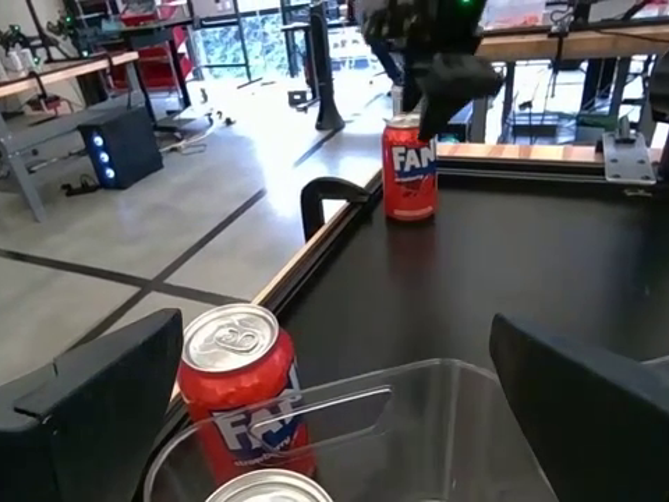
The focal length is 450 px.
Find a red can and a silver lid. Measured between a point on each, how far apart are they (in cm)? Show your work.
Red can: pixel (240, 363), depth ~ 22.6 cm
Silver lid: pixel (230, 335), depth ~ 24.5 cm
Difference across the image ~ 1.3 cm
Depth difference = 24.5 - 22.6 = 1.9 cm
Total distance = sqrt(difference across the image**2 + depth difference**2) = sqrt(1.3**2 + 1.9**2) = 2.3 cm
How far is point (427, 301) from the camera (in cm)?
44.0
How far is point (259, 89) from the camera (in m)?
4.578
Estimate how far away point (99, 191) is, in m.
3.132
